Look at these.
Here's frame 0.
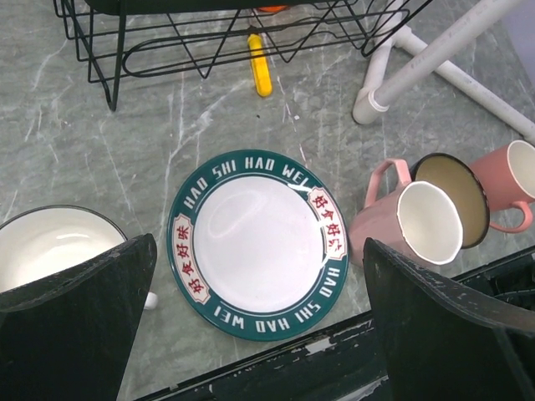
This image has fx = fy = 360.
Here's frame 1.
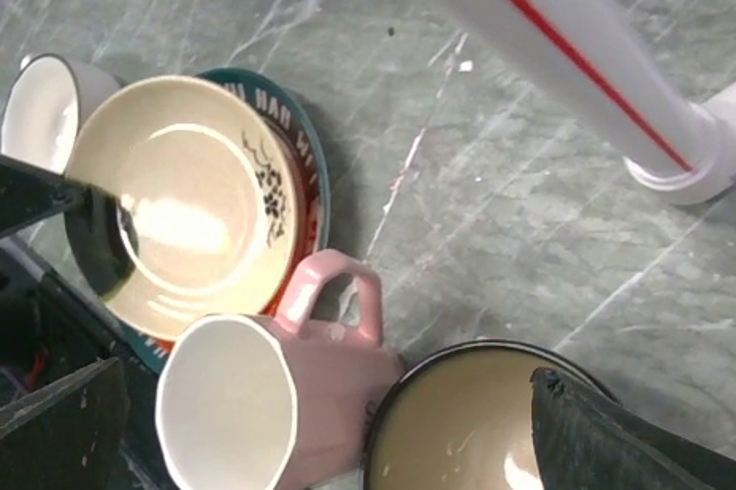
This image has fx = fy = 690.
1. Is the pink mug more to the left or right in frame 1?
left
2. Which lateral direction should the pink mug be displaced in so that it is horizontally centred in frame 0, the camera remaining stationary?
left
